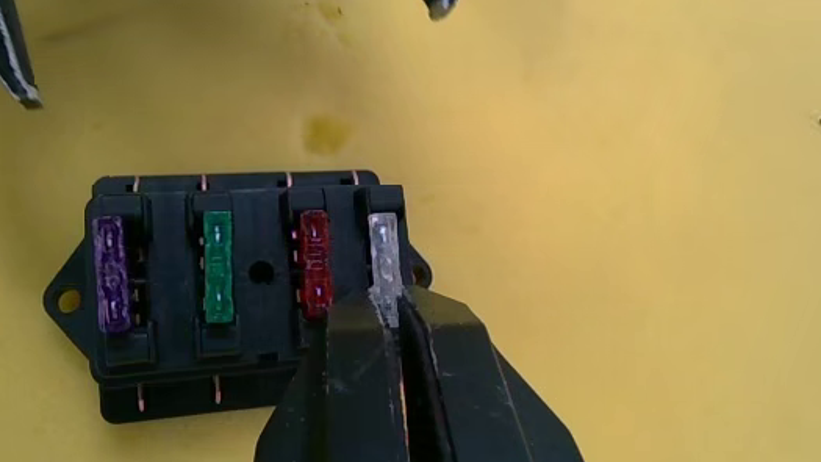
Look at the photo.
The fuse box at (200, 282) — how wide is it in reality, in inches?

I'd say 2.0 in.

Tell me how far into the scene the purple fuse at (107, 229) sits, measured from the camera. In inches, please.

About 4.7 in from the camera.

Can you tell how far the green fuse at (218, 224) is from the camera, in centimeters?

12.7 cm from the camera.

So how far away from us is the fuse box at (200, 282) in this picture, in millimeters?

About 126 mm.

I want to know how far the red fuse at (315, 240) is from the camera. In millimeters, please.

It's about 128 mm away.

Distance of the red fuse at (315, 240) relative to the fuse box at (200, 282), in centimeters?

Roughly 2.5 cm in a straight line.

